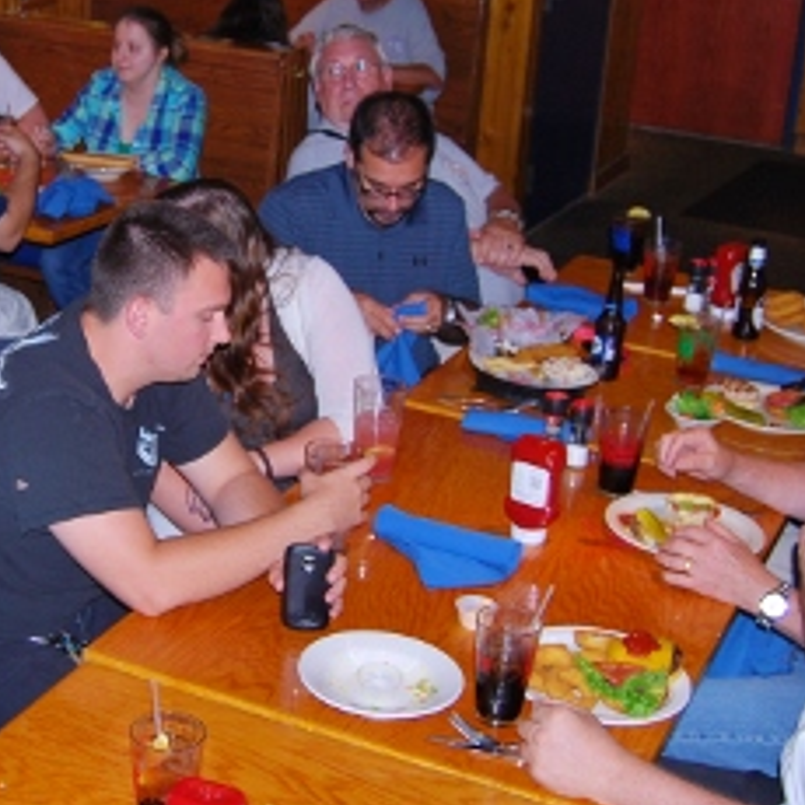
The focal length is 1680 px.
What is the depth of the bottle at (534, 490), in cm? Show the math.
Edge pixels: (540, 434), (529, 545)
Physical size ~ 19.0 cm
Apparent size = sqrt((540 - 529)**2 + (545 - 434)**2) = 112 px
Depth = focal length * physical size / apparent size = 1680 * 19.0 / 112 = 285.0 cm
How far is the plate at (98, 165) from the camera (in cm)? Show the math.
Edge pixels: (60, 160), (137, 169)
Physical size ~ 23.9 cm
Apparent size = sqrt((137 - 60)**2 + (169 - 160)**2) = 78 px
Depth = focal length * physical size / apparent size = 1680 * 23.9 / 78 = 514.8 cm
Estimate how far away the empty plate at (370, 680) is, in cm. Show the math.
Edge pixels: (297, 663), (463, 689)
Physical size ~ 23.4 cm
Apparent size = sqrt((463 - 297)**2 + (689 - 663)**2) = 168 px
Depth = focal length * physical size / apparent size = 1680 * 23.4 / 168 = 234.0 cm
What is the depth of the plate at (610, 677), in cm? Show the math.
Edge pixels: (535, 661), (690, 695)
Physical size ~ 22.8 cm
Apparent size = sqrt((690 - 535)**2 + (695 - 661)**2) = 159 px
Depth = focal length * physical size / apparent size = 1680 * 22.8 / 159 = 240.9 cm
